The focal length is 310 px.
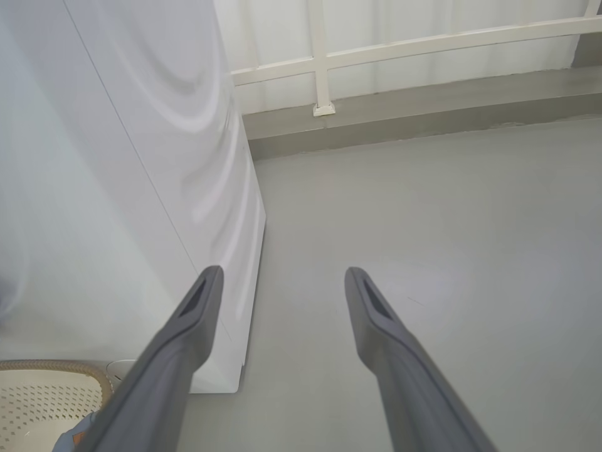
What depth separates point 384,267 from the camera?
2.034ft

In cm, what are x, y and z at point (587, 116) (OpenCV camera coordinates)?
(84.8, -32.3, 97.3)

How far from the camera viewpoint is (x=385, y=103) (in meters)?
1.12

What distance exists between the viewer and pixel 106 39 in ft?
0.74

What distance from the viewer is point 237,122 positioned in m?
0.61

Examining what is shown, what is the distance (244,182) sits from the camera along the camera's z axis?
24.15 inches

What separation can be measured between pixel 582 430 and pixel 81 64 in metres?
0.63

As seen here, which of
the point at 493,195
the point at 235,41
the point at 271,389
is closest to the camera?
the point at 271,389

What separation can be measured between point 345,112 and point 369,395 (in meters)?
0.93

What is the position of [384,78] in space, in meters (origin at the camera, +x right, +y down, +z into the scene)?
(0.301, -0.535, 1.192)

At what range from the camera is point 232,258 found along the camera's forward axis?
476 mm

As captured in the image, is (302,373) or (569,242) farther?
(569,242)

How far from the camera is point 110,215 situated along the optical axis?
222 millimetres

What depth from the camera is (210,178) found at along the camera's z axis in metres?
0.42

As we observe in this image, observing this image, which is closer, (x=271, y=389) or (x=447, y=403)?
(x=447, y=403)

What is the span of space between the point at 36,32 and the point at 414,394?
24.7cm

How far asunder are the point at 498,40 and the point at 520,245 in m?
0.74

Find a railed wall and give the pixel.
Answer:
(439, 37)
